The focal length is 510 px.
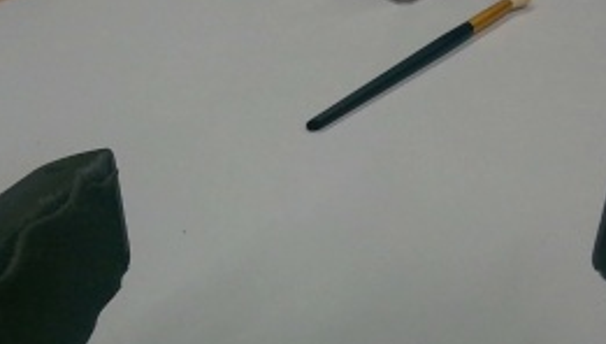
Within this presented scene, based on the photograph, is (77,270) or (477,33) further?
(477,33)

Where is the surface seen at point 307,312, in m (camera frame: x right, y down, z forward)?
(0.002, 0.044, 0.158)

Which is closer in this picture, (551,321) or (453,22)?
(551,321)

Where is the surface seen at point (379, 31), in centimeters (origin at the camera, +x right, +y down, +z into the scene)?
(4.3, -7.8, 28.2)

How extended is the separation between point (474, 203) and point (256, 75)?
0.432 ft

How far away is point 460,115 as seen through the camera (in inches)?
8.74

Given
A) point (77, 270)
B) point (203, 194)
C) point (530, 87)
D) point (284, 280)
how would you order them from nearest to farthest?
point (77, 270) → point (284, 280) → point (203, 194) → point (530, 87)

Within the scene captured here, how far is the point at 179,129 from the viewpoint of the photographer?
0.235 m

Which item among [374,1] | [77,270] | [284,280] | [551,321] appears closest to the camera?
[77,270]

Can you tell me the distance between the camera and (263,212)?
191 millimetres

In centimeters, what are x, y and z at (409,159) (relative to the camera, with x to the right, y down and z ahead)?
(4.4, -0.5, 20.4)

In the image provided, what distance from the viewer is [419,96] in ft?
0.770

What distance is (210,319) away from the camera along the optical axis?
0.160 meters

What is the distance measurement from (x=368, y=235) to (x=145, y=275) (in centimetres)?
7.9

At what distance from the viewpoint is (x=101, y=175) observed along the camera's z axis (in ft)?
0.274

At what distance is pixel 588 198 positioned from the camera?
0.589 ft

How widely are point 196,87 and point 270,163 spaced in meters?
0.075

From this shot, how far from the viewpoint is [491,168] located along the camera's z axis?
7.71 inches

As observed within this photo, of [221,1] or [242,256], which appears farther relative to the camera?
[221,1]

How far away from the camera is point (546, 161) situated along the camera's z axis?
0.641ft

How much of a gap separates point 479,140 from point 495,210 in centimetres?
3.9

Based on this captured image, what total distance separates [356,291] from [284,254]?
0.096ft

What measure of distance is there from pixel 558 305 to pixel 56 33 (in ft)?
1.028
